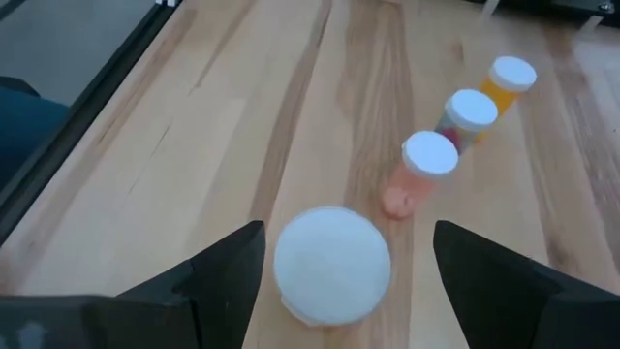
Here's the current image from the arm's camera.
1. Viewing the camera frame correctly, on which side of the gripper is the orange medicine bottle seen at x=429, y=161, right or left?
right
2. Cropping away the lower part of the picture bit by bit, which of the white cap seen at x=511, y=72 or the orange medicine bottle seen at x=429, y=161 is the last to remain?
the white cap
3. For someone behind the camera facing the same way, is the white cap seen at x=511, y=72 on their right-hand side?
yes
